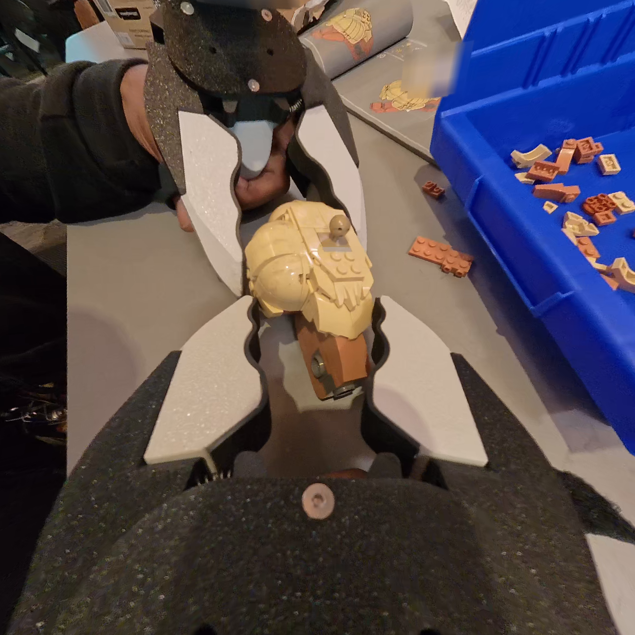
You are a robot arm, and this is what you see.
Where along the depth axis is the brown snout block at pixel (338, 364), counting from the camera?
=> 0.127 meters
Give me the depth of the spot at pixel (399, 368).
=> 0.084 meters
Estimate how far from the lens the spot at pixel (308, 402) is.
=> 0.160 meters
